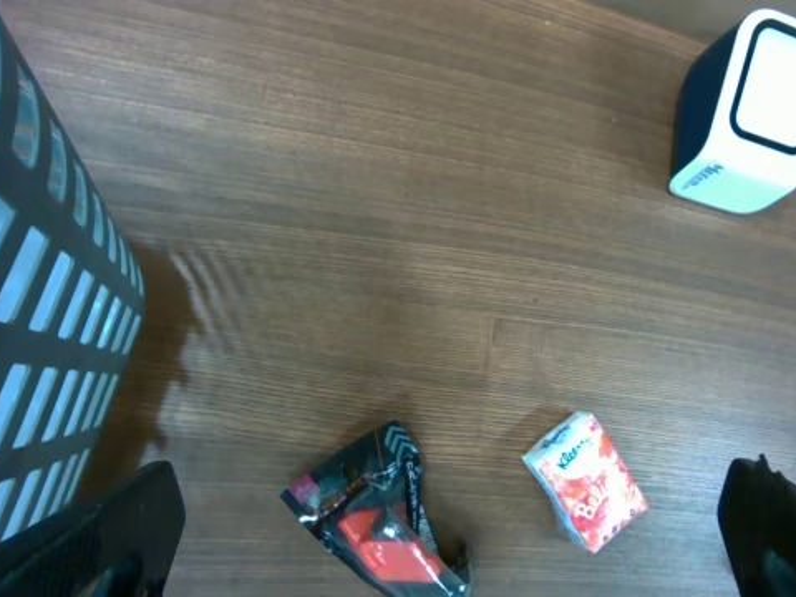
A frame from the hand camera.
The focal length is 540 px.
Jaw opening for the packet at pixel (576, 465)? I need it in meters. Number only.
0.053
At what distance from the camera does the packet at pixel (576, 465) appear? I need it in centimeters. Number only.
33.6
